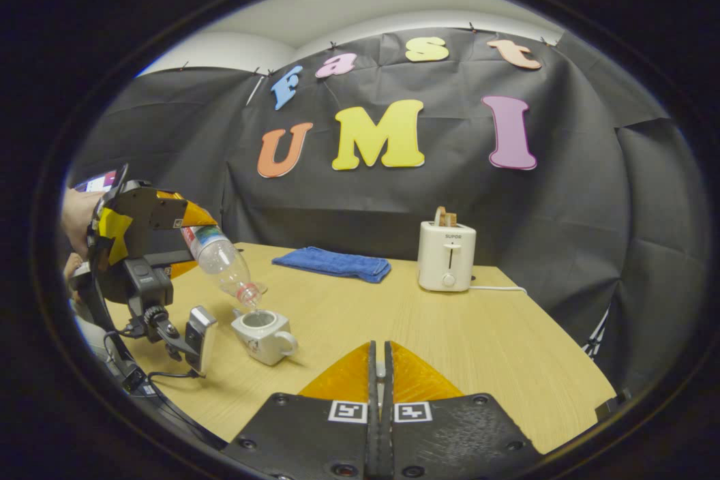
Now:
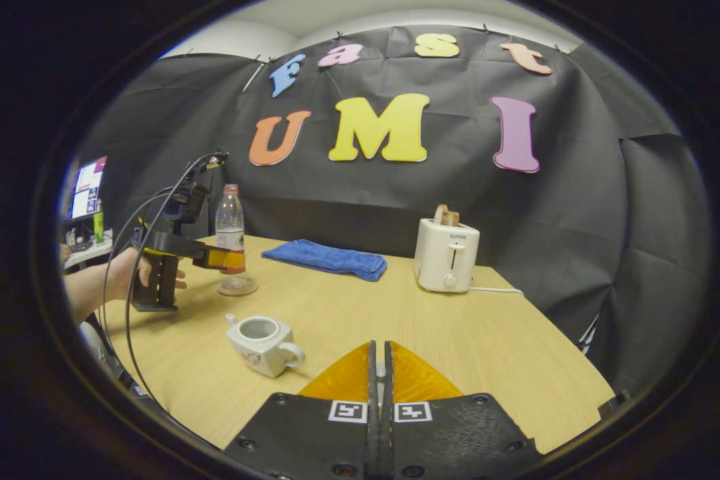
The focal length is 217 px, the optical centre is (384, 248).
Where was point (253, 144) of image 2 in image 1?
[260, 157]
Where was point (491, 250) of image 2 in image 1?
[495, 249]
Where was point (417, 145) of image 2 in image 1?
[415, 150]
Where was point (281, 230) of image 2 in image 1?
[291, 239]
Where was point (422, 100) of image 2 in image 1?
[416, 106]
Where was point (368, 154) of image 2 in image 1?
[369, 162]
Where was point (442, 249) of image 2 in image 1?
[439, 249]
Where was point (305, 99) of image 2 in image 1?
[306, 110]
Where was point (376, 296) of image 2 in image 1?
[377, 297]
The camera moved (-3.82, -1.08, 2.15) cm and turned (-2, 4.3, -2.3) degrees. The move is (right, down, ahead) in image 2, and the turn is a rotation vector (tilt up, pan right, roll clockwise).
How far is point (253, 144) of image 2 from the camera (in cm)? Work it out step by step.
Same point in image 1: (260, 157)
Lens distortion: too large to triangulate
Depth ≈ 77.6 cm
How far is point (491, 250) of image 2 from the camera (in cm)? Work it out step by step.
Same point in image 1: (495, 249)
Lens distortion: too large to triangulate
Depth ≈ 65.0 cm
